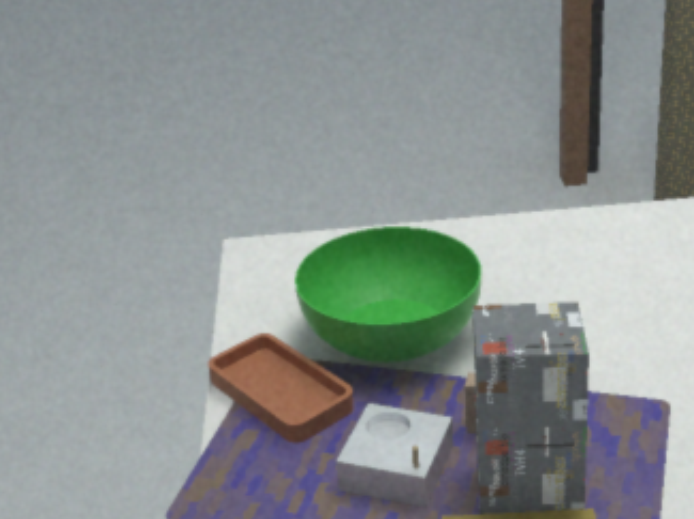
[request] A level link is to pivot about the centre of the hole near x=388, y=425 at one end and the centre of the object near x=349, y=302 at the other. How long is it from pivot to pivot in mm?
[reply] 203
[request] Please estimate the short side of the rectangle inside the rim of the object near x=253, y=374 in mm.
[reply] 71
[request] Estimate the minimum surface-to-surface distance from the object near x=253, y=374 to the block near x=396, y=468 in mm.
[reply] 35
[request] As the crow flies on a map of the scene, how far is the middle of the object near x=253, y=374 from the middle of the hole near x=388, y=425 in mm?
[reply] 156
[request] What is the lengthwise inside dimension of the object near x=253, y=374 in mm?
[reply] 147
